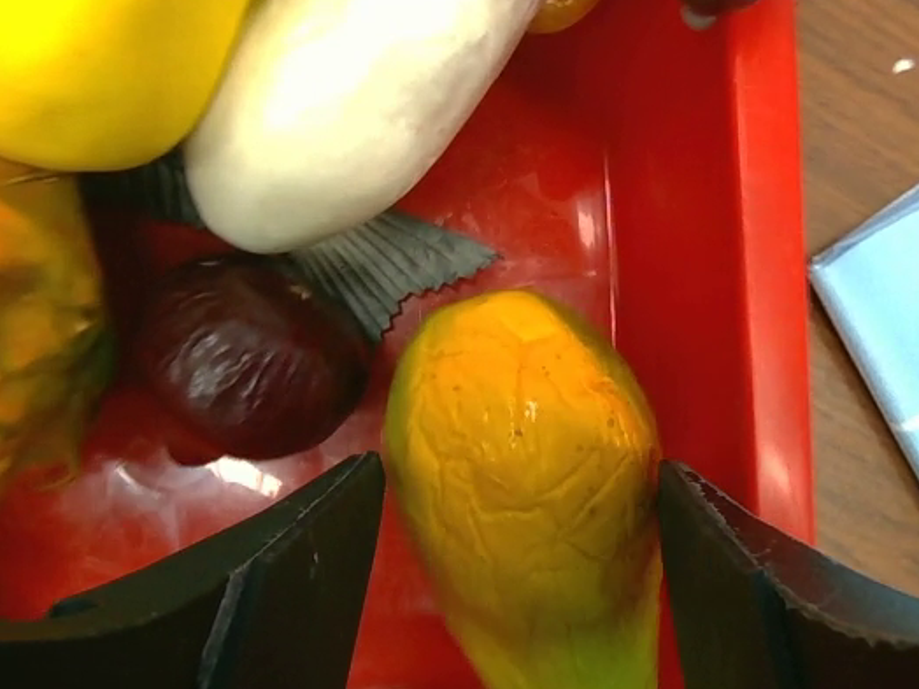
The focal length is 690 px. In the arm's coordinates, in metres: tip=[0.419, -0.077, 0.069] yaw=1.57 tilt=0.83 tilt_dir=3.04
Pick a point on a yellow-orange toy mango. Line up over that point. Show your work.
Yellow-orange toy mango: pixel (520, 500)
Where the gripper would land: (517, 477)
Offset right in the image: about 0.000 m
Offset up in the image: about -0.003 m
Image right, in the arm's axes = (cos(yaw), sin(yaw)) = (cos(1.57), sin(1.57)) = (0.001, 1.000)
Image up, in the arm's axes = (-sin(yaw), cos(yaw)) = (-1.000, 0.001)
Move = offset right * image right + offset up * image up = 0.000 * (0.001, 1.000) + (-0.003) * (-1.000, 0.001) = (0.003, 0.000) m
Target = tip + move = (0.419, -0.077) + (0.003, 0.000) = (0.422, -0.077) m
Length of the move = sqrt(0.003^2 + 0.000^2) = 0.003 m
Already lined up (within 0.02 m)? 0.003 < 0.02, so yes
